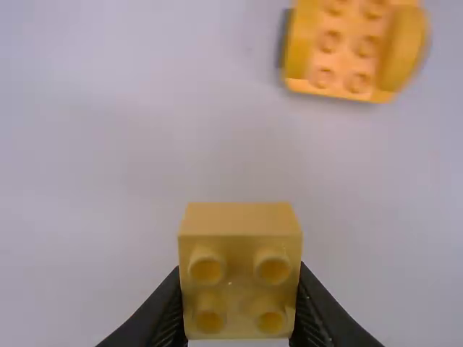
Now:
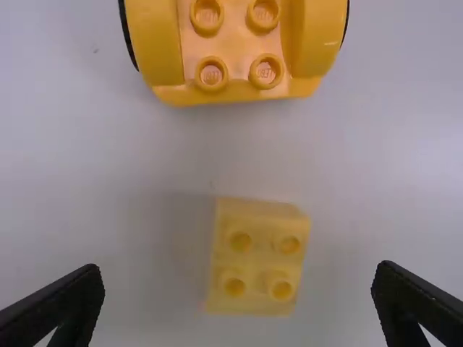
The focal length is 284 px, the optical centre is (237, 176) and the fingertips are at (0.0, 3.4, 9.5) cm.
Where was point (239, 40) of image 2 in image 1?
[346, 59]
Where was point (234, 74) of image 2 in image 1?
[337, 80]
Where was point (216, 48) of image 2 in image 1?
[330, 61]
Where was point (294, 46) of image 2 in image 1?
[382, 69]
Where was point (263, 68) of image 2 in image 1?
[358, 79]
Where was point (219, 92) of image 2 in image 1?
[325, 89]
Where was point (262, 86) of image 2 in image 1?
[354, 91]
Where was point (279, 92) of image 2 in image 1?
[364, 97]
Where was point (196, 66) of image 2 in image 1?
[315, 70]
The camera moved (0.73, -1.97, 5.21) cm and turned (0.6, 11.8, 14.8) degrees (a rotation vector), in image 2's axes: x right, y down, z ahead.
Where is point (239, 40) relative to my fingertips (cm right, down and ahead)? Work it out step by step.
Match in image 1: (346, 59)
Lens distortion: small, but there's too little parallax to triangulate reliably
Depth: about 8.0 cm
Right of the camera = (x - centre x) * depth / focal length = (239 - 237) * 8.0 / 284 = 0.1 cm
Down from the camera = (y - centre y) * depth / focal length = (40 - 176) * 8.0 / 284 = -3.8 cm
Offset = (right, down, depth) - fingertips = (0.1, -3.8, 8.0) - (0.0, 3.4, 9.5) = (0.1, -7.2, -1.5) cm
If I closed now, would that point be between the fingertips? no
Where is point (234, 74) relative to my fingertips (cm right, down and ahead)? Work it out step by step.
Match in image 1: (337, 80)
Lens distortion: small
With the camera's turn undone = (337, 80) rotated by (-0.6, -11.8, -14.8) degrees = (250, 73)
Shift in x = 250 - 234 = 16 px
Pixels from centre = 250 - 237 = 13 px
Depth = (focal length * move right - pixels from centre * move ahead) / shift = (284 * 0.73 - 13 * 5.21) / 16 = (207.32 - 67.73) / 16 = 139.59 / 16 = 8.7 cm
Right of the camera = (x - centre x) * depth / focal length = (234 - 237) * 8.7 / 284 = -0.1 cm
Down from the camera = (y - centre y) * depth / focal length = (74 - 176) * 8.7 / 284 = -3.1 cm
Offset = (right, down, depth) - fingertips = (-0.1, -3.1, 8.7) - (0.0, 3.4, 9.5) = (-0.1, -6.5, -0.8) cm
If I closed now, would that point be between the fingertips? no
